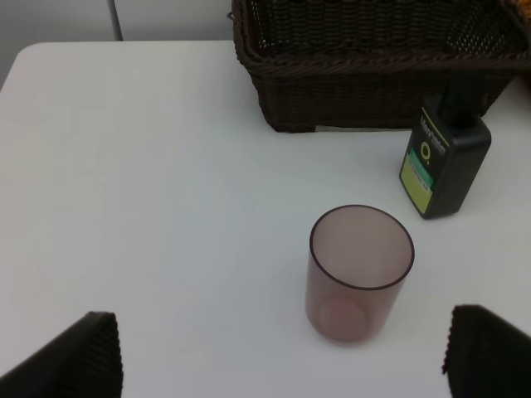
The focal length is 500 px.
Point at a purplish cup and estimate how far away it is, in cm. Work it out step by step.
Position in the image: (361, 272)
Opposite edges: (355, 343), (364, 205)
Apparent span = √((364 - 355)² + (343 - 205)²) = 138 px
Real span ≈ 10.2 cm
Depth = focal length × real span / apparent span = 500 × 10.2 / 138 = 37.0 cm
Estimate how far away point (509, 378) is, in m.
0.10
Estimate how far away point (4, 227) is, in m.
0.44
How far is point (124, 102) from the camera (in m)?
0.56
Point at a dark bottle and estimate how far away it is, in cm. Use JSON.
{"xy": [443, 162], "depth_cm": 40.7}
